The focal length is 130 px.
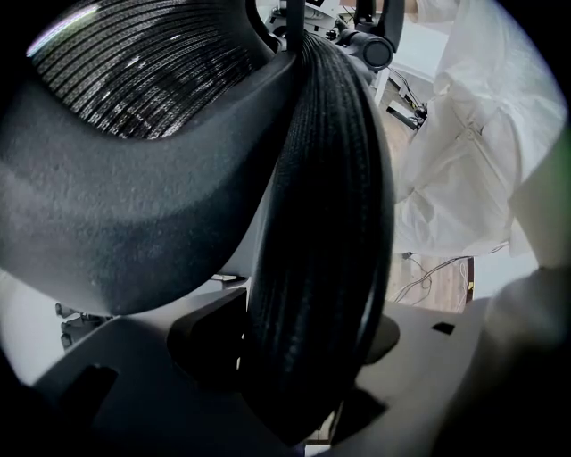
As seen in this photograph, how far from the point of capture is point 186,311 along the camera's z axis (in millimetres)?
78
